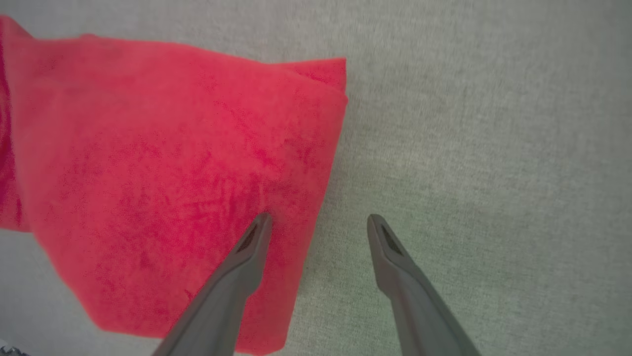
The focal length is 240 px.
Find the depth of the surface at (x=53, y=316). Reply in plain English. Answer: The range from the camera to the surface at (x=53, y=316) is 0.164 m.
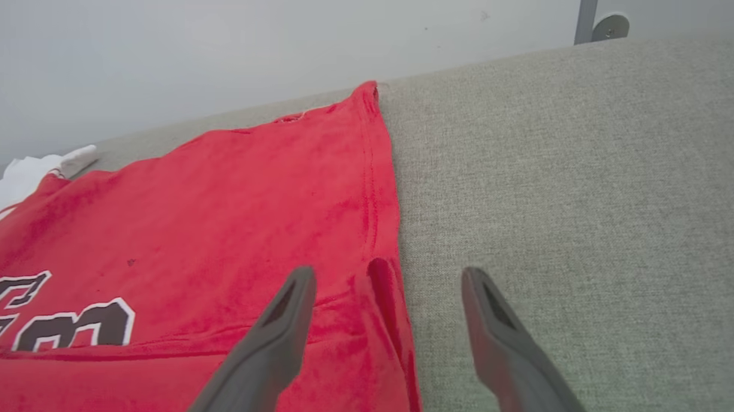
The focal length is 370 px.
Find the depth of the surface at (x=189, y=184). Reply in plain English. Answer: The range from the camera to the surface at (x=189, y=184) is 0.260 m.
